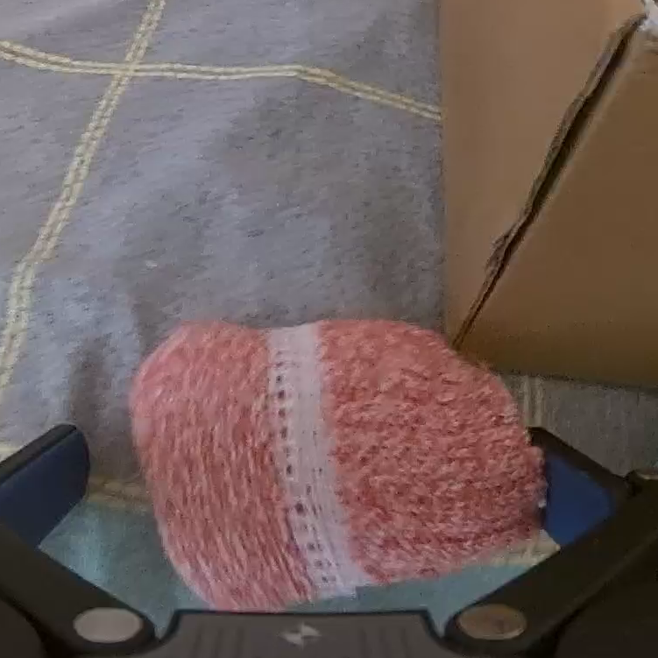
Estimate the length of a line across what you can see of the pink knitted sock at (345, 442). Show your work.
Real size: about 7.6 cm
Opposite edges: (149, 484), (515, 407)
Size in the image = sqrt((515 - 149)^2 + (484 - 407)^2) = 374 px
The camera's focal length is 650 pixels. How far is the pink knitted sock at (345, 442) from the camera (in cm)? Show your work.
Depth = focal length * real size / size in the image = 650 * 7.6 / 374 = 13.2 cm
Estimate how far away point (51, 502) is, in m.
0.116
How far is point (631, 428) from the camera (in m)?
0.162
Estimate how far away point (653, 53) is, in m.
0.082
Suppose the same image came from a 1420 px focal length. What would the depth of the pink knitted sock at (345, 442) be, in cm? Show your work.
Depth = focal length * real size / size in the image = 1420 * 7.6 / 374 = 28.9 cm
